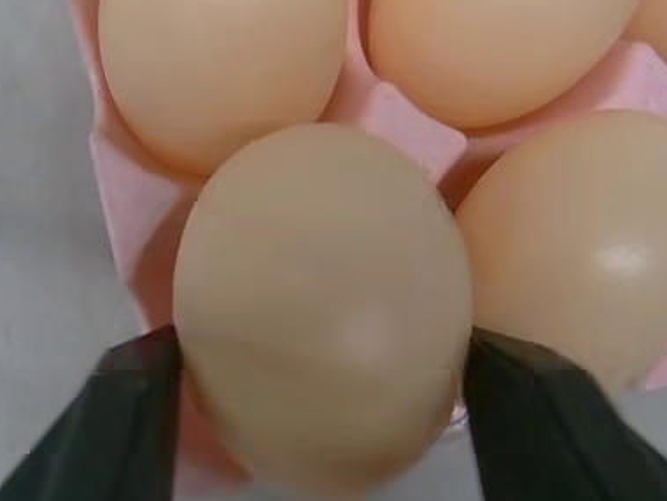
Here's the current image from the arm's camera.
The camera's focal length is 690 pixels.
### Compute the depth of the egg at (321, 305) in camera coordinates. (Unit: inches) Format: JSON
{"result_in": 3.2}

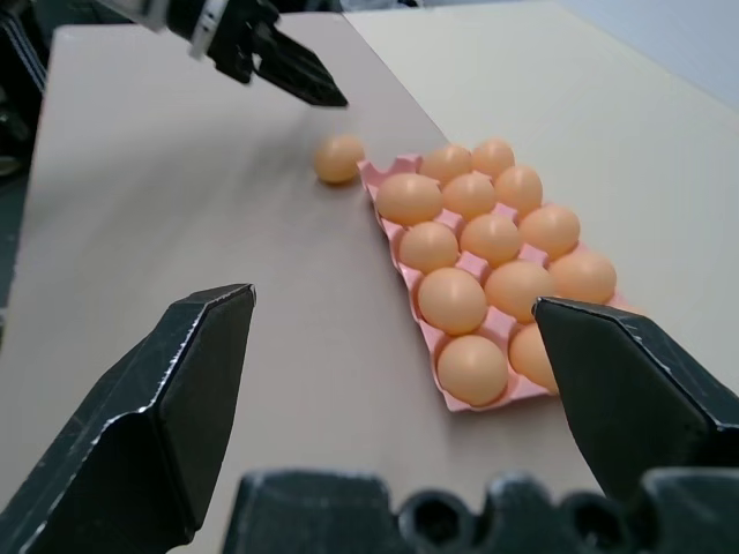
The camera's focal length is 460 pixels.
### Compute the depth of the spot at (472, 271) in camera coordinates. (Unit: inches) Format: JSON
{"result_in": 11.6}

